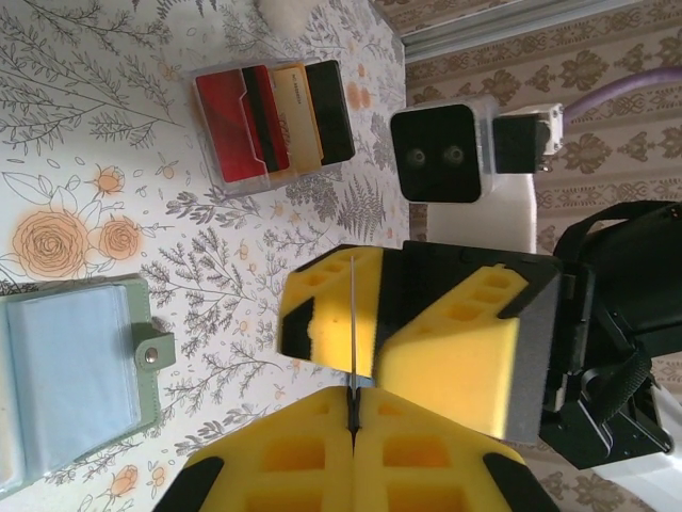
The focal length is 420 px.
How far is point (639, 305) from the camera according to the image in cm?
19.7

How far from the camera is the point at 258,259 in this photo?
15.69 inches

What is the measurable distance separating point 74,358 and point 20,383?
0.03 m

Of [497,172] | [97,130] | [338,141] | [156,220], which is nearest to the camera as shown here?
[497,172]

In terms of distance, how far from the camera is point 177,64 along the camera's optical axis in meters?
0.32

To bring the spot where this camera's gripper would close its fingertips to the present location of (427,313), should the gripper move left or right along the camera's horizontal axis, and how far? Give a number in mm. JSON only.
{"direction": "right", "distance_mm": 23}

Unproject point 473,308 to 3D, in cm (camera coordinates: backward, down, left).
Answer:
(-12.3, 1.5, -3.8)

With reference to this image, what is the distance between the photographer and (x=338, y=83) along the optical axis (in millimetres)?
381

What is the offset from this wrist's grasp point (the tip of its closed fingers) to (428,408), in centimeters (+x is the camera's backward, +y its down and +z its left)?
(-1.8, 0.6, -2.1)

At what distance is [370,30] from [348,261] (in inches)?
23.13

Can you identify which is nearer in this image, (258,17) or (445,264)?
(445,264)

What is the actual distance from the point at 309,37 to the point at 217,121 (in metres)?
0.22

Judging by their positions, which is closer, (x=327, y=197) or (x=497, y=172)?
(x=497, y=172)

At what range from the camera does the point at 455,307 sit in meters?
0.13

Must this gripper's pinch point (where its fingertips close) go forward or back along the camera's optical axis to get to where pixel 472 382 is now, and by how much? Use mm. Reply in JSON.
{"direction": "forward", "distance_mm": 18}

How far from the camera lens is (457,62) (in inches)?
31.41

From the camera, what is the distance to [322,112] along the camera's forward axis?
0.38 metres

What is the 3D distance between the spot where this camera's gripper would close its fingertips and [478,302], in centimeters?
5.6

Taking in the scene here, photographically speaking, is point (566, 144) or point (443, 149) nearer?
point (443, 149)

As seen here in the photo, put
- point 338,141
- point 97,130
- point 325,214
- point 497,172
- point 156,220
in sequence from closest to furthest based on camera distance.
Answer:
point 497,172
point 97,130
point 156,220
point 338,141
point 325,214

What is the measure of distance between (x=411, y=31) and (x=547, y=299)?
784 millimetres

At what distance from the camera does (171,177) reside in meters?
0.31

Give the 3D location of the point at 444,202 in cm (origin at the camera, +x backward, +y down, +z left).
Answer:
(-18.3, -2.4, -4.4)

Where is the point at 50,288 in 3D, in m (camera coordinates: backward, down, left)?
(-0.238, 0.018, 0.171)

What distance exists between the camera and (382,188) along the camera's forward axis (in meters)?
0.66

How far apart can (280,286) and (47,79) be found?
0.25 metres

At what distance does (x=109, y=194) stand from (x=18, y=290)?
3.11 inches
